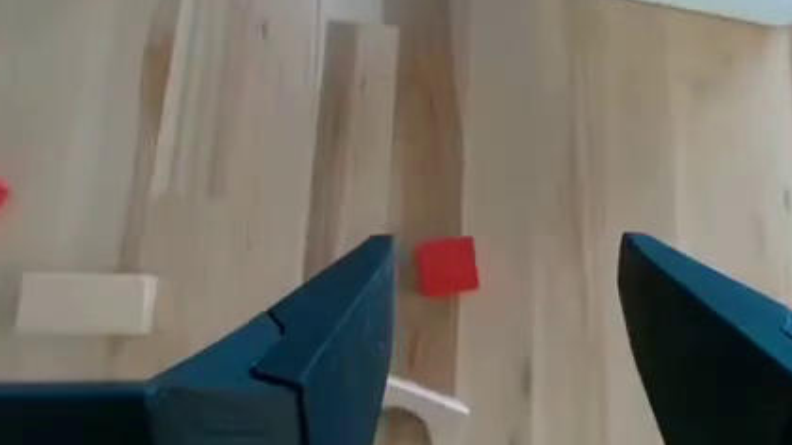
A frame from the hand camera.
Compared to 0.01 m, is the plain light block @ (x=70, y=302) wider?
Yes
